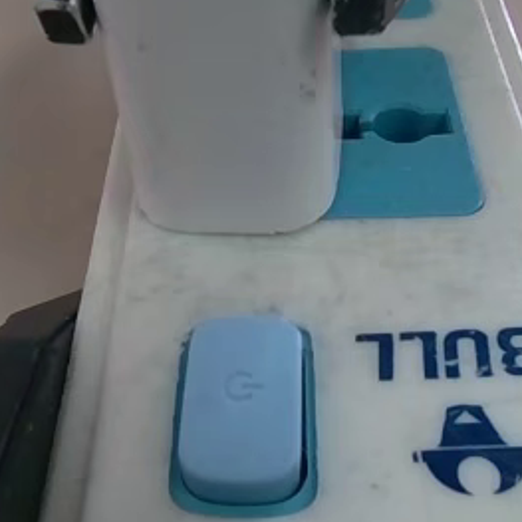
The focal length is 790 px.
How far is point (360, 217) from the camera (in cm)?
9.0
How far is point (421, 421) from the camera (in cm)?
7.3
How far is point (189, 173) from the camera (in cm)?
8.4
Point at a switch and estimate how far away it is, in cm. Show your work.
Location: (241, 419)
Edge pixels: (240, 316), (240, 505)
Apparent size = 505 - 316 = 189 px
Real size ~ 1.8 cm
Distance from the camera = focal length * real size / apparent size = 790 * 1.8 / 189 = 7.5 cm
